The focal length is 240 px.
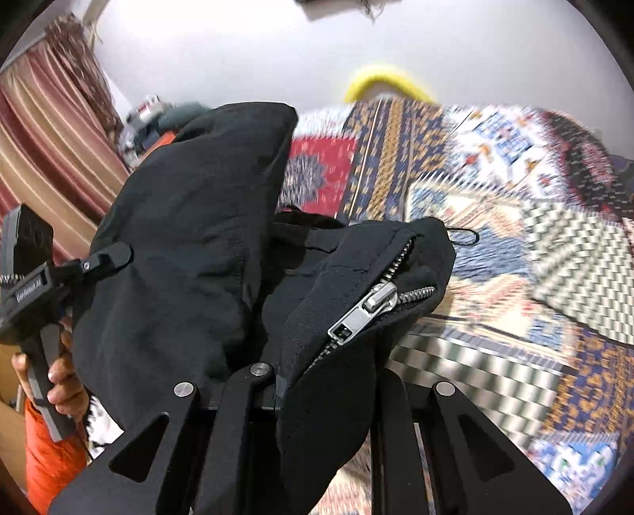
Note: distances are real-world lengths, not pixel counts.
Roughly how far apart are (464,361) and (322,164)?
0.319 meters

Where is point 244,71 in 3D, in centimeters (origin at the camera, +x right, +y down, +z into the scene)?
(-33.6, -98.1, 94.3)

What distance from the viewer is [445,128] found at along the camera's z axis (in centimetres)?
30.0

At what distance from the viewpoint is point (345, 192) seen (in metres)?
0.327

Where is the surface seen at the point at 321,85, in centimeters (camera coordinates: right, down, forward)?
(6.0, -84.4, 94.6)

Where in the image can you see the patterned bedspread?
(514,237)

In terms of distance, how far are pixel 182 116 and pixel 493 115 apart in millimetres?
1325

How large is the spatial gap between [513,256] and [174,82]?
1734 mm

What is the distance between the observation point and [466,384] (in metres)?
0.142

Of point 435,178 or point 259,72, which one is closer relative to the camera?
point 435,178

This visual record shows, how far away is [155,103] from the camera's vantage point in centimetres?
97.6

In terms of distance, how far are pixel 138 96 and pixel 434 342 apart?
6.735 ft

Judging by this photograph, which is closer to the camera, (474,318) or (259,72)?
(474,318)

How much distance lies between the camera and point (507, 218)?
0.756 feet

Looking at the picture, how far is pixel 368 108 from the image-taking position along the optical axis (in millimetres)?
381

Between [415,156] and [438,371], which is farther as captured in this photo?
[415,156]

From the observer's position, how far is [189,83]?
103.6 centimetres

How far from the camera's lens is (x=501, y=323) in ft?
0.482
